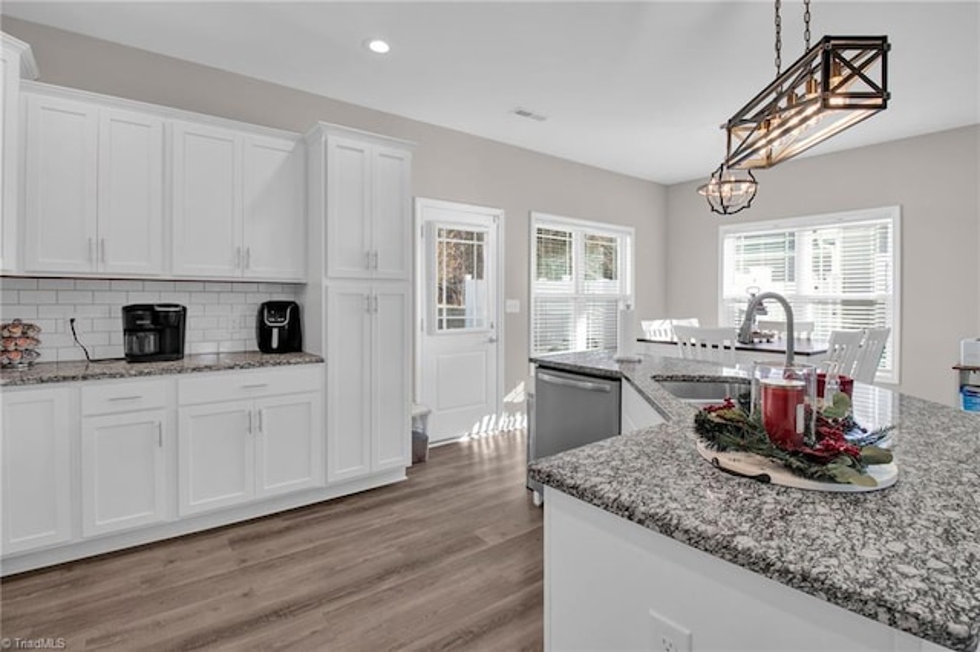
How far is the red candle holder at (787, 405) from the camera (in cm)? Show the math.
Endpoints: (784, 364), (784, 448)
Real span ≈ 17.4 cm
Apparent span = 448 - 364 = 84 px
Focal length ≈ 520 px
Distance from the camera = focal length · real span / apparent span = 520 · 17.4 / 84 = 107.7 cm
